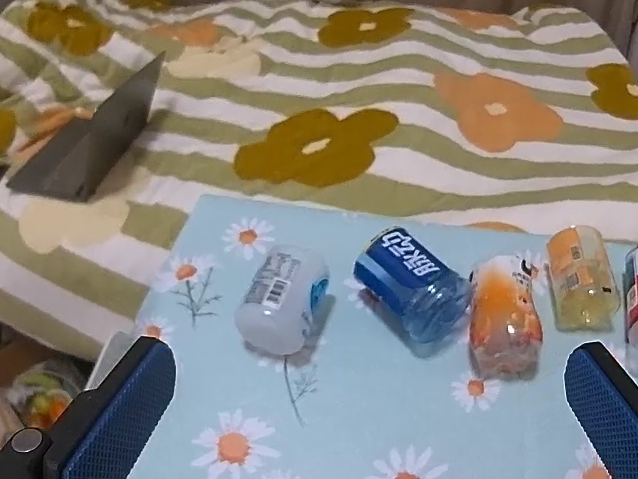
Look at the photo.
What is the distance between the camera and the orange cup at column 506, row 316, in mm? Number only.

343

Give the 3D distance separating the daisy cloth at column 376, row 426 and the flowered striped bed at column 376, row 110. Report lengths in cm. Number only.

67.6

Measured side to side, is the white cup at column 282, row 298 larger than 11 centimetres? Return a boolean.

false

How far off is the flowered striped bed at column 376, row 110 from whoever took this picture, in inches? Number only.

35.6

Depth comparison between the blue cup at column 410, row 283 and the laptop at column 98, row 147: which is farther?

laptop

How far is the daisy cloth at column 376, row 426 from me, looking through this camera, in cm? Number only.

33.4

